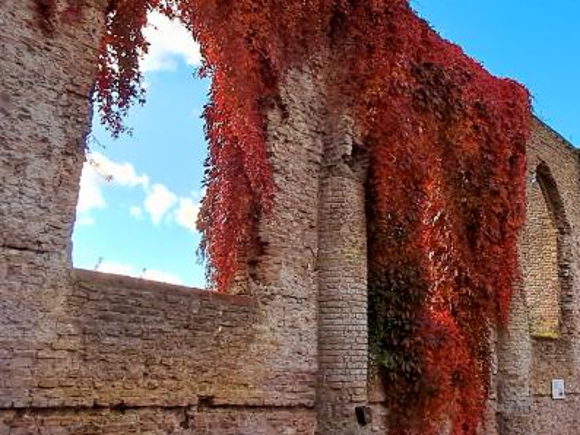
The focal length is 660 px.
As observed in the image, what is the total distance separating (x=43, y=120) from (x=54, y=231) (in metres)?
0.85

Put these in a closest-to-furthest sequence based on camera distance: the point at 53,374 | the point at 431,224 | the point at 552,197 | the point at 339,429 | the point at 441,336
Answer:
the point at 53,374 → the point at 339,429 → the point at 441,336 → the point at 431,224 → the point at 552,197

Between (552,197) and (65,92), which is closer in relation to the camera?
(65,92)

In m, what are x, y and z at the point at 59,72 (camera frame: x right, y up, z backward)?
(-1.78, 1.16, -5.39)

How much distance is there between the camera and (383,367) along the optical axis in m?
7.38

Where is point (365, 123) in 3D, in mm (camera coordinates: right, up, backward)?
(905, 1105, -7551)

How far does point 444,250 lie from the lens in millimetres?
9432

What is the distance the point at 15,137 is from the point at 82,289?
1225 mm

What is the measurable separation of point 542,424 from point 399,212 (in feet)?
17.3

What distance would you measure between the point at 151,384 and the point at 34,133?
213 cm

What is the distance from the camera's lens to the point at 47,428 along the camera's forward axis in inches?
192

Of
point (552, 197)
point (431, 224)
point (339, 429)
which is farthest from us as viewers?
point (552, 197)

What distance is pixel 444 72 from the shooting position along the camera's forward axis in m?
9.13

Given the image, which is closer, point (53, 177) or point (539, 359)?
point (53, 177)

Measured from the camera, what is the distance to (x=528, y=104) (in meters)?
11.1

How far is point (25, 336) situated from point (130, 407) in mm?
975

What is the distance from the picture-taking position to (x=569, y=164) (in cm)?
1321

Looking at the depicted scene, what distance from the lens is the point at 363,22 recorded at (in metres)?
7.71

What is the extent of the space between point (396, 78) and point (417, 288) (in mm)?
2624

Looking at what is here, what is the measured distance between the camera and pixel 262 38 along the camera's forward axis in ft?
22.2

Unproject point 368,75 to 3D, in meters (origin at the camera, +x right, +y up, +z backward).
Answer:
(0.95, 1.68, -7.59)

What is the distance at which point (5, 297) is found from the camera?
4.86m

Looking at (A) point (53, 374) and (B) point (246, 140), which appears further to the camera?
(B) point (246, 140)
